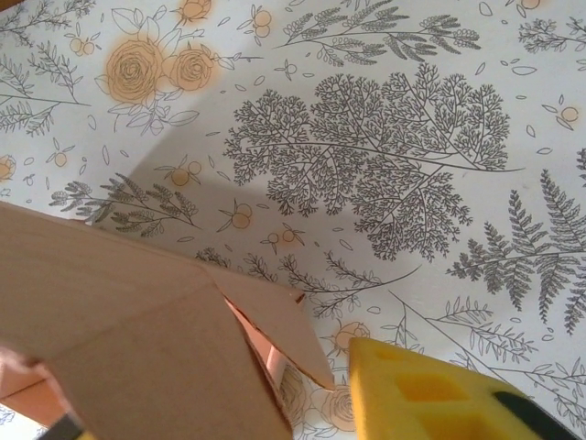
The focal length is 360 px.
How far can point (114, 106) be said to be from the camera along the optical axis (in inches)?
9.10

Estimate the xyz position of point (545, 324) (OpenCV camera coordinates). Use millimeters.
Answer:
(128, 54, 181)

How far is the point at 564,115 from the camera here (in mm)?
181

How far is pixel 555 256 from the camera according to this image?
0.592ft

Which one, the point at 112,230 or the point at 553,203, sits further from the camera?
the point at 112,230

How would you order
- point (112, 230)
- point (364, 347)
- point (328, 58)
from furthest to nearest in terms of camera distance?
point (112, 230) → point (328, 58) → point (364, 347)

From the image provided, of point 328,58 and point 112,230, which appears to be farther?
point 112,230

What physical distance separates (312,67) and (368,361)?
0.579ft

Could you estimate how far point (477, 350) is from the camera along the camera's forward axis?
7.35 inches

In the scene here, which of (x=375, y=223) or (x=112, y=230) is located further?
(x=112, y=230)

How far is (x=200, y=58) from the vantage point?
0.220 m

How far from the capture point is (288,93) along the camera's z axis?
0.685 feet

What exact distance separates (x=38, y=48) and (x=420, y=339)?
1.016 ft

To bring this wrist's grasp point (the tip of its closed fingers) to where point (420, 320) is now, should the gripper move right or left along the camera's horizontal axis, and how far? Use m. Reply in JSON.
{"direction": "right", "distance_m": 0.066}

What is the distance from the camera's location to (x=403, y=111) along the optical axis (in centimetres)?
19.6

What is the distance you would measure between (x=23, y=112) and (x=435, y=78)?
270 millimetres

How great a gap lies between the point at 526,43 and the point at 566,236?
102 mm

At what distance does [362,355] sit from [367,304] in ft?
0.407

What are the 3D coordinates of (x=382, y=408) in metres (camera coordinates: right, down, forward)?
(0.015, 0.032, 0.061)

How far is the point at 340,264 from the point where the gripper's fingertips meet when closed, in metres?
0.111

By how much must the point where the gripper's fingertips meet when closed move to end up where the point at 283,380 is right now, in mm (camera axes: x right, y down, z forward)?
(-8, 58, 113)

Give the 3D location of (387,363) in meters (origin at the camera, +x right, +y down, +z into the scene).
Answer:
(0.019, 0.030, 0.074)

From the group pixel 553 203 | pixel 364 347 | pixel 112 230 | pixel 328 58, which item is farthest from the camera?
pixel 112 230

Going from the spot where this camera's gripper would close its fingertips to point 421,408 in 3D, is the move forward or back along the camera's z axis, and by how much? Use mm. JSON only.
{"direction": "back", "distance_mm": 34}

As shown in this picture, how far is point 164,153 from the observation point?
8.81 inches

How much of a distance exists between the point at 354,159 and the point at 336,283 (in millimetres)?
71

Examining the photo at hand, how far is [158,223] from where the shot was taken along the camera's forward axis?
0.734 ft
